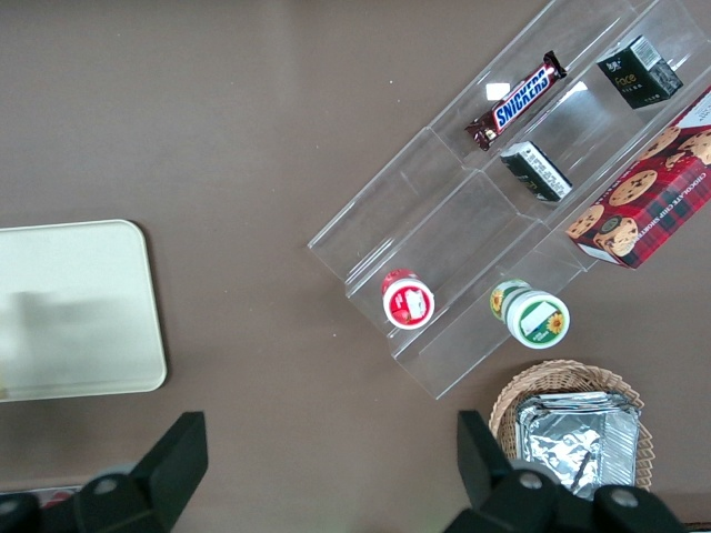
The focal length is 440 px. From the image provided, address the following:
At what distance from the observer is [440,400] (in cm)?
65.0

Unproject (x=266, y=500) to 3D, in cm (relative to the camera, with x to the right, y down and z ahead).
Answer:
(-14.9, 36.8, 68.8)

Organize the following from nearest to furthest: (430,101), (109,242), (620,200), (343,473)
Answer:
(620,200), (430,101), (109,242), (343,473)

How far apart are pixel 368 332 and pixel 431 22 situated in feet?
1.390

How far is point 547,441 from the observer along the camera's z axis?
609 mm

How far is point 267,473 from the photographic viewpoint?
0.680 metres

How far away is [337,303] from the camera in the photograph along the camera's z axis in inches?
24.94

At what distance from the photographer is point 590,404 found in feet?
1.953

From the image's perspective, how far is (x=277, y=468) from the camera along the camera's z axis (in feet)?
2.225

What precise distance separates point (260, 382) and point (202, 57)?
0.459m

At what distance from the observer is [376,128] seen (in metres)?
0.592

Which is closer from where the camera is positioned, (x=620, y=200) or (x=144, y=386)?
(x=620, y=200)

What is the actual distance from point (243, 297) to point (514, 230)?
0.395m

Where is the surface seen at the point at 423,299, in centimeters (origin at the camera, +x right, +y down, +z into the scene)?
(5.9, 3.4, 42.2)

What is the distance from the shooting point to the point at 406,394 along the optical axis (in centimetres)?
65.4

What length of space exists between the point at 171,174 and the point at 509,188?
18.22 inches

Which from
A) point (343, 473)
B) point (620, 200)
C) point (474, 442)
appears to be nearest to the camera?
point (474, 442)

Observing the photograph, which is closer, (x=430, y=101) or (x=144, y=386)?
(x=430, y=101)

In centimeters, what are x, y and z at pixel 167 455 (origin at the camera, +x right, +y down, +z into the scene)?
(-5.1, 5.0, 11.5)

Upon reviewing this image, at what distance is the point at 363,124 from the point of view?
0.592 meters

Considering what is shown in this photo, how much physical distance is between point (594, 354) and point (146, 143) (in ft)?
2.277

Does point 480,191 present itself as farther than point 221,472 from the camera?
No

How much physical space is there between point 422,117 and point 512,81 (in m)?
0.122
